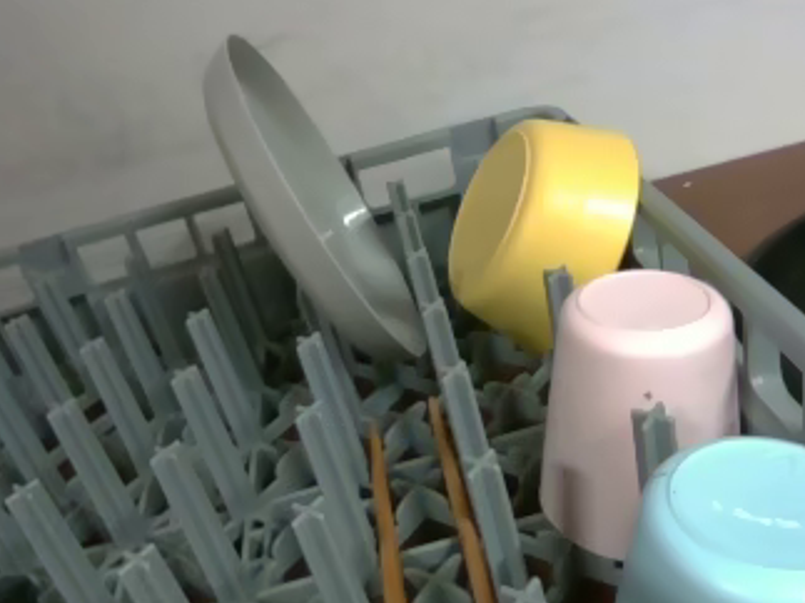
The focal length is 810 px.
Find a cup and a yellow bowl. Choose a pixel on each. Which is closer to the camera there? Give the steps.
Cup: at (761, 519), depth ~ 18.1 cm
Yellow bowl: at (552, 193), depth ~ 35.4 cm
Compare the depths: 18.1 < 35.4
Closer: cup
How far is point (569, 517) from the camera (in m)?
0.29
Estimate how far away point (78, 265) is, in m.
0.51
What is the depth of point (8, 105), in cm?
55.2
